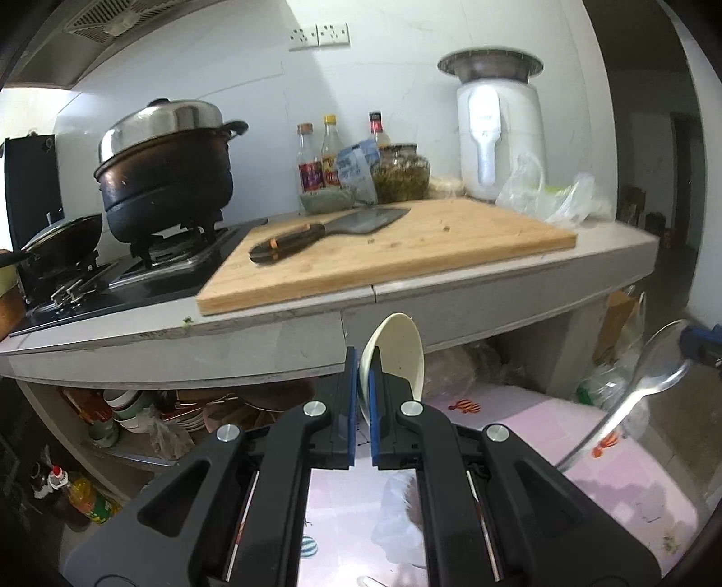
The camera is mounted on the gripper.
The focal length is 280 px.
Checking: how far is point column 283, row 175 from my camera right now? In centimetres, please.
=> 69.3
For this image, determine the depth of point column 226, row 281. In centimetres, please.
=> 25.5
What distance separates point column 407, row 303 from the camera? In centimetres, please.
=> 24.6
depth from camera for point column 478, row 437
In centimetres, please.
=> 6.7
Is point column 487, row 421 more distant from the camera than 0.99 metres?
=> no
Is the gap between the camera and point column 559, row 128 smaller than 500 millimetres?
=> no
